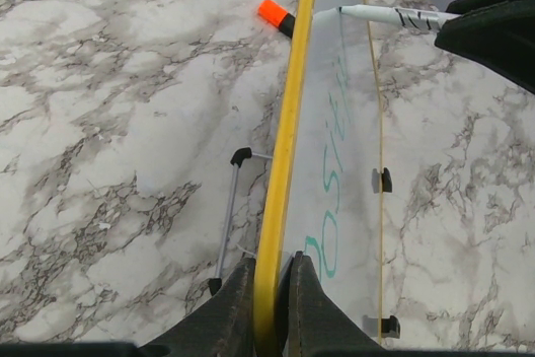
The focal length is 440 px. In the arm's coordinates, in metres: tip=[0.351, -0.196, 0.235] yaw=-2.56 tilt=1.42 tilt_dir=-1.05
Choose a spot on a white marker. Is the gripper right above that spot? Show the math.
White marker: pixel (403, 17)
Going straight down, the gripper lands at: (274, 266)
Error right in the picture ≈ 0.073 m
Error up in the picture ≈ 0.162 m
Picture right, in the arm's axes = (cos(yaw), sin(yaw)) = (cos(-2.56), sin(-2.56)) = (-0.836, -0.549)
Picture up, in the arm's axes = (-sin(yaw), cos(yaw)) = (0.549, -0.836)
Move = error right · picture right + error up · picture up = 0.073 · (-0.836, -0.549) + 0.162 · (0.549, -0.836) = (0.028, -0.176) m
Target = tip + move = (0.351, -0.196) + (0.028, -0.176) = (0.379, -0.372) m
Distance to move = √(0.028² + (-0.176)²) = 0.178 m
Lined up (within 0.02 m)? 0.178 ≥ 0.02, so no
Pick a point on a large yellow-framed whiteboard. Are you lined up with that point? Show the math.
Large yellow-framed whiteboard: pixel (322, 201)
Going straight down, the gripper lands at: (274, 266)
Error right in the picture ≈ 0.027 m
Error up in the picture ≈ 0.042 m
Picture right, in the arm's axes = (cos(yaw), sin(yaw)) = (cos(-2.56), sin(-2.56)) = (-0.836, -0.549)
Picture up, in the arm's axes = (-sin(yaw), cos(yaw)) = (0.549, -0.836)
Move = error right · picture right + error up · picture up = 0.027 · (-0.836, -0.549) + 0.042 · (0.549, -0.836) = (0.000, -0.050) m
Target = tip + move = (0.351, -0.196) + (0.000, -0.050) = (0.351, -0.246) m
Distance to move = √(0.000² + (-0.050)²) = 0.050 m
Lined up (within 0.02 m)? 0.050 ≥ 0.02, so no
